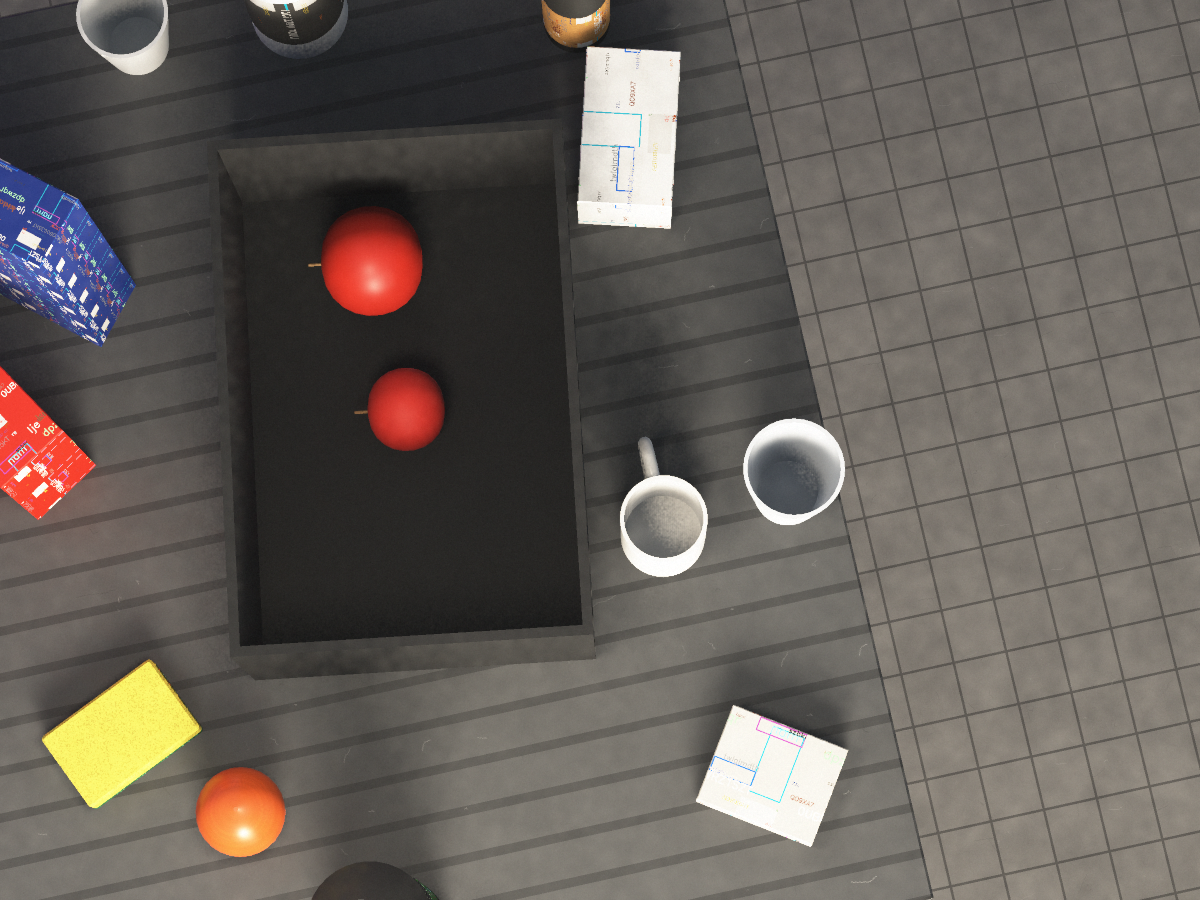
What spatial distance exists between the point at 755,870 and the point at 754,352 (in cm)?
39.8

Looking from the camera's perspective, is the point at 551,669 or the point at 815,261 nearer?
the point at 551,669

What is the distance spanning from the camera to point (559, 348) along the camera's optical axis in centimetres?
272.7

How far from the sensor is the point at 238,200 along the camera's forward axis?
2.718 m

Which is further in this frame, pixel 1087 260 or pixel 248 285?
pixel 1087 260

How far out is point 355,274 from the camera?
2.658 metres

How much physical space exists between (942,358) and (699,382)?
0.855 metres

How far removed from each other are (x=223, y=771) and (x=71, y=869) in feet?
0.474

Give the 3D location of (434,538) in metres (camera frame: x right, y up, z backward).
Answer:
(-0.127, -0.068, -2.704)

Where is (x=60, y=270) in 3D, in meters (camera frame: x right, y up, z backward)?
(-0.383, 0.127, -2.505)

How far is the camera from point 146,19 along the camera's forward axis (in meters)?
2.771

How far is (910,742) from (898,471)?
270mm

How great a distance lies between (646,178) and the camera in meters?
2.676

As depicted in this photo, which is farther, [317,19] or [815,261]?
[815,261]

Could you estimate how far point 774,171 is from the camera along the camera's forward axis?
140.50 inches

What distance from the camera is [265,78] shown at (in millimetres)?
2767

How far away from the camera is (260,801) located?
261.5 centimetres
